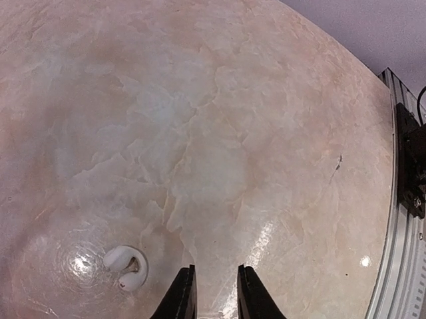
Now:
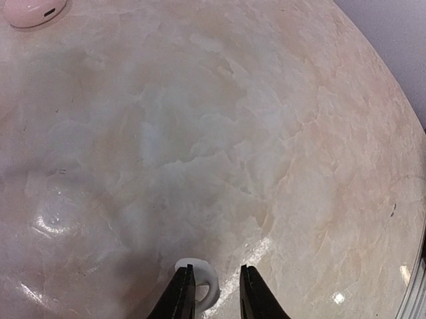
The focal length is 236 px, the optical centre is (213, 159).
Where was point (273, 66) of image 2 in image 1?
[163, 67]
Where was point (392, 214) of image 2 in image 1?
[338, 167]
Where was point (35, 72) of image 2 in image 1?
out of view
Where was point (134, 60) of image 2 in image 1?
[44, 103]
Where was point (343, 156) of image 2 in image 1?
[253, 124]
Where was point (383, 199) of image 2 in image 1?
[319, 154]
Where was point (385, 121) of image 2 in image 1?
[313, 77]
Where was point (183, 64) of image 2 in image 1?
[80, 94]
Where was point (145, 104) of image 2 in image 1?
[55, 135]
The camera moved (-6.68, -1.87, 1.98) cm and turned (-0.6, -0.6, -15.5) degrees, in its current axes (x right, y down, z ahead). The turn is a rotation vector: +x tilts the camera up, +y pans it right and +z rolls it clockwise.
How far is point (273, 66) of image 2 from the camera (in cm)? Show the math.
Match in image 1: (163, 67)
Lens distortion: too large to triangulate
Estimated depth ≈ 17.5 cm
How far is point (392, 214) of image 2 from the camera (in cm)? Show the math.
Match in image 1: (338, 167)
Lens distortion: too large to triangulate
Estimated depth ≈ 19.2 cm
